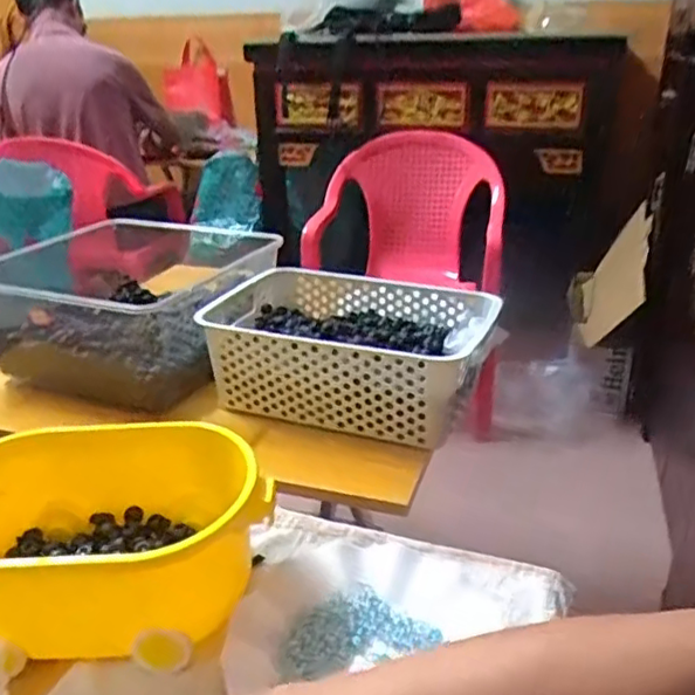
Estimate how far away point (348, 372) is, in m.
0.782
